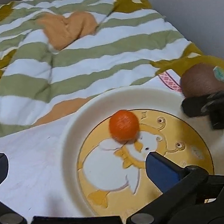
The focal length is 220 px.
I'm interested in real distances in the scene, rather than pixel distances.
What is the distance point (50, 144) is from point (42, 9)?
2.524ft

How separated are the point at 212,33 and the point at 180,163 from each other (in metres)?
0.751

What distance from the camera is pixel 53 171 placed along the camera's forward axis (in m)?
0.244

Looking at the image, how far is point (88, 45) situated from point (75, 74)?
0.478ft

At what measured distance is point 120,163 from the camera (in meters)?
0.251

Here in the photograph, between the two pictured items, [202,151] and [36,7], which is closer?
[202,151]

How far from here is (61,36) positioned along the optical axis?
70.4 cm

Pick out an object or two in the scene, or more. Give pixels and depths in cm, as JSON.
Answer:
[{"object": "penguin plate", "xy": [74, 135], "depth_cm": 24.8}]

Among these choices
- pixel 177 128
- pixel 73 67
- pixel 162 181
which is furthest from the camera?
pixel 73 67

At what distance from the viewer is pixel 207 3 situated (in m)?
0.758

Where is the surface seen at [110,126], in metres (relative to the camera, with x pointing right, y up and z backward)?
(-0.001, -0.017, -0.257)

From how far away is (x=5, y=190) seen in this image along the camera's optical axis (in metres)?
0.223

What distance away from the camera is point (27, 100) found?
1.690 feet

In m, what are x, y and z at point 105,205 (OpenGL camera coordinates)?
(-0.005, -0.096, -0.218)

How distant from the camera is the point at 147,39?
724mm

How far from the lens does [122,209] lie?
0.216 meters

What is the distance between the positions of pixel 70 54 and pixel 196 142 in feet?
1.767

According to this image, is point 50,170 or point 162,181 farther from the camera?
point 50,170
